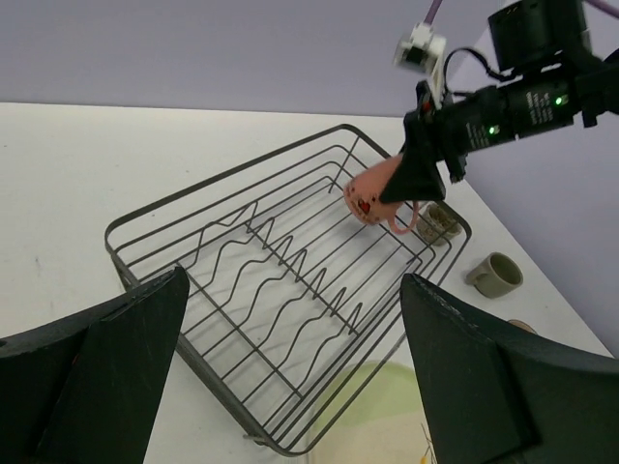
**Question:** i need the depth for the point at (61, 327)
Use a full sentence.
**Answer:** The point at (61, 327) has a depth from the camera of 8.8cm.

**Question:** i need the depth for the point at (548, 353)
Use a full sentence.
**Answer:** The point at (548, 353) has a depth from the camera of 7.1cm.

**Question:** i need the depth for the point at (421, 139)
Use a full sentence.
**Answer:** The point at (421, 139) has a depth from the camera of 38.1cm.

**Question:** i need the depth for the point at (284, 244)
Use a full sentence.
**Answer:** The point at (284, 244) has a depth from the camera of 53.5cm.

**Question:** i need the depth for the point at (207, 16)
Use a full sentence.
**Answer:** The point at (207, 16) has a depth from the camera of 52.7cm.

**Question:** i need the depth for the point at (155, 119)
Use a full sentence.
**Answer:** The point at (155, 119) has a depth from the camera of 59.0cm.

